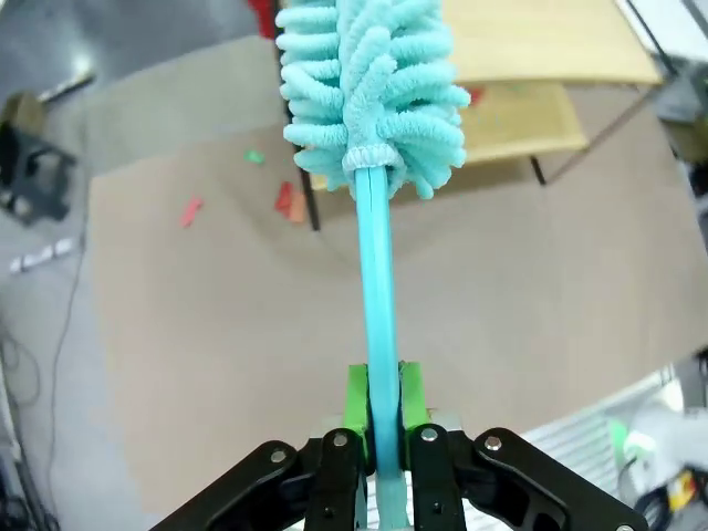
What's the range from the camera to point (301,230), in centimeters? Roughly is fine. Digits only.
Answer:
61
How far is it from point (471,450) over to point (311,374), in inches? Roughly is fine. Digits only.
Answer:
20
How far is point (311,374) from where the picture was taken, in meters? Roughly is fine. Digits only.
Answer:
0.58
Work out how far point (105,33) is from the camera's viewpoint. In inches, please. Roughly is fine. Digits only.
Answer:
67
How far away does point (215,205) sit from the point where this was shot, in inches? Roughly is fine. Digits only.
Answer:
24
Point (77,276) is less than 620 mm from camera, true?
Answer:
No.
